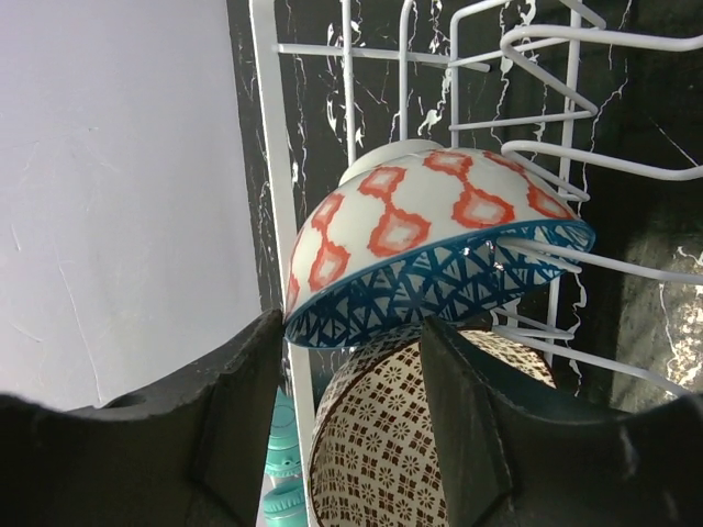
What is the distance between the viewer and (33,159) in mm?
438

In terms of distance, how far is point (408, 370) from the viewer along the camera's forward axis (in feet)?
0.688

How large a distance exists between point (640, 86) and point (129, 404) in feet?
0.652

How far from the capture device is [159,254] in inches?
20.90

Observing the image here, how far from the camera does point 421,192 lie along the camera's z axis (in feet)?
0.402

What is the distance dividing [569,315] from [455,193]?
0.416 ft

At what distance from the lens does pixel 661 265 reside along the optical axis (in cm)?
17.2

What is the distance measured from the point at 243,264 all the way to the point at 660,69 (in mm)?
512

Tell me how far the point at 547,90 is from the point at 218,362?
18.6cm

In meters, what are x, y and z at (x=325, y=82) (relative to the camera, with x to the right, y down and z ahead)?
(-0.024, -0.150, 0.347)

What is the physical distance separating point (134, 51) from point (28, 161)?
6.35 inches

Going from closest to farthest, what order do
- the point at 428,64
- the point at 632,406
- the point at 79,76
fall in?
1. the point at 632,406
2. the point at 428,64
3. the point at 79,76

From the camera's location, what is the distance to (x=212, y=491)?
75 millimetres

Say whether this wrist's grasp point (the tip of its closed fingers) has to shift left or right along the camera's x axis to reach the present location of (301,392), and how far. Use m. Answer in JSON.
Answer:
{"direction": "left", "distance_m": 0.025}

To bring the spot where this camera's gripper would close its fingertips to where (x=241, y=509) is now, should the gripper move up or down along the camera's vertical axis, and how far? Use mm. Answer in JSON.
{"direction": "down", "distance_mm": 33}

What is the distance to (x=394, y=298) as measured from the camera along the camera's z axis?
0.203 metres

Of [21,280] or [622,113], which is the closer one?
[622,113]

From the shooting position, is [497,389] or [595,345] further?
[595,345]

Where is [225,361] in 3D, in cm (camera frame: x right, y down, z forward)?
(-3.0, 2.1, 9.8)

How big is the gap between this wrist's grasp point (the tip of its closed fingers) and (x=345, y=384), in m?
0.037

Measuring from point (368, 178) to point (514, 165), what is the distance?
4.7 centimetres

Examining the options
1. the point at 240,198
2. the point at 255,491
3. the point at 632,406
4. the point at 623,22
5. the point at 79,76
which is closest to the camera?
the point at 255,491

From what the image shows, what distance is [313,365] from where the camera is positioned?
1.592ft

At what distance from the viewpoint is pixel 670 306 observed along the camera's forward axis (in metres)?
0.172

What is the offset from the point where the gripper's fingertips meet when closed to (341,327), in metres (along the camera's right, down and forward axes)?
(-0.005, 0.008, 0.047)

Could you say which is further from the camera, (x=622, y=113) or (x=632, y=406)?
(x=632, y=406)

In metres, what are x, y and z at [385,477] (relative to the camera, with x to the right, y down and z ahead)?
(0.015, 0.107, 0.218)
